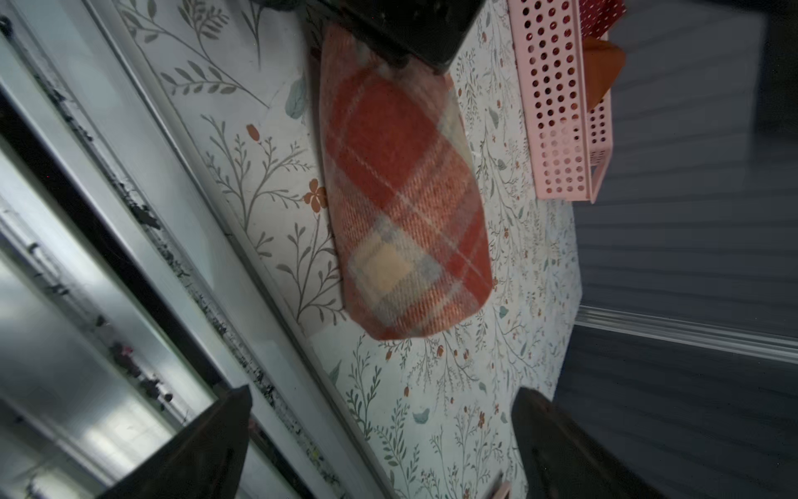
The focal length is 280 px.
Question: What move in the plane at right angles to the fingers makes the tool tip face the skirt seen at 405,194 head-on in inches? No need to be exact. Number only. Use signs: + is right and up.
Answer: 0, 2

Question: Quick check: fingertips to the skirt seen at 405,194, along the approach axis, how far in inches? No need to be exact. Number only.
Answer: 3

